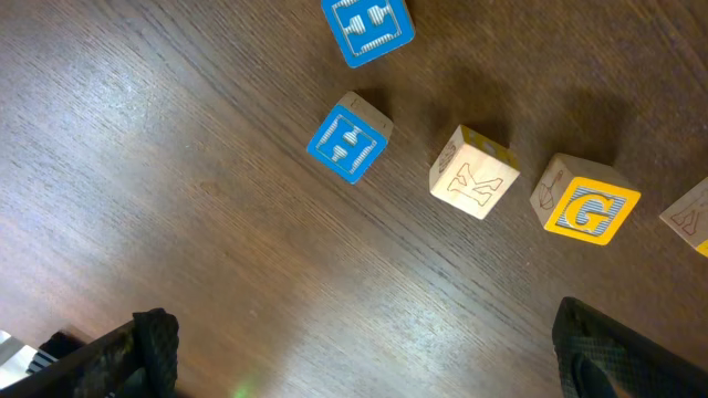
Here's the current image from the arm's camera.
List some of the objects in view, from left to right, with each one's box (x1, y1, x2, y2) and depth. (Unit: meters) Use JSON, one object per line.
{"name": "wooden toy block", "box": [308, 92, 394, 184], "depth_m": 0.170}
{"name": "blue letter block", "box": [322, 0, 415, 67], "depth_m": 0.157}
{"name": "wooden toy block", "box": [429, 126, 520, 220], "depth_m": 0.169}
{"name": "wooden toy block", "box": [530, 154, 641, 245], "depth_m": 0.164}

